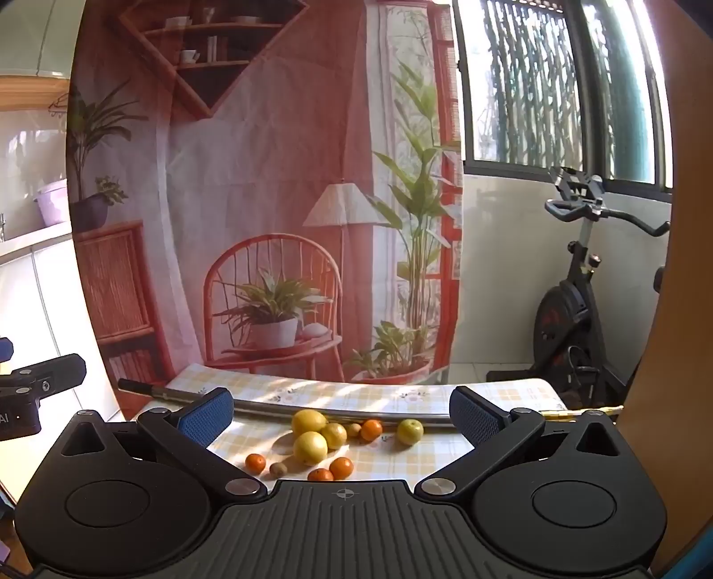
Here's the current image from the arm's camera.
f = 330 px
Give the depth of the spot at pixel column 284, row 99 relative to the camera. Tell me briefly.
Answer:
28.6 inches, roughly.
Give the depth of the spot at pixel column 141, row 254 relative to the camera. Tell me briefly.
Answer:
27.7 inches, roughly.
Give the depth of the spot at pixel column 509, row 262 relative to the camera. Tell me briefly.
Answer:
56.4 inches, roughly.
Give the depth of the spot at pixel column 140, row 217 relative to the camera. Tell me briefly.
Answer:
26.6 inches, roughly.
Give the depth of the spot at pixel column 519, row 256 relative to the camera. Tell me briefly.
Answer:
55.6 inches, roughly.
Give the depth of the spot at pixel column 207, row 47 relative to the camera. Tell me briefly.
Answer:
23.2 inches, roughly.
